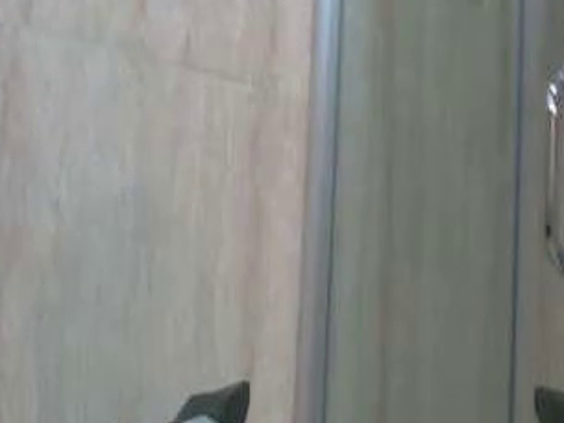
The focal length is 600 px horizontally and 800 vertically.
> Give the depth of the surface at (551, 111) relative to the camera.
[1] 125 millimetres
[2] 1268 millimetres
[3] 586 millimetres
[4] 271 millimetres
3
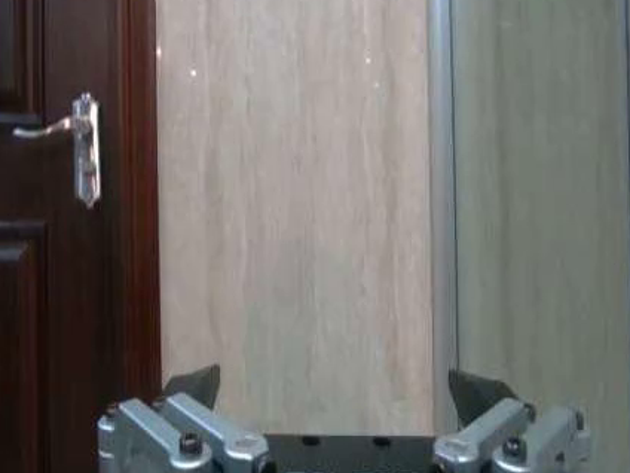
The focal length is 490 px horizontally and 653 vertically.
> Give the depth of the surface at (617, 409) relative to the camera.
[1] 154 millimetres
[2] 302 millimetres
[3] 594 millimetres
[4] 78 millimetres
3
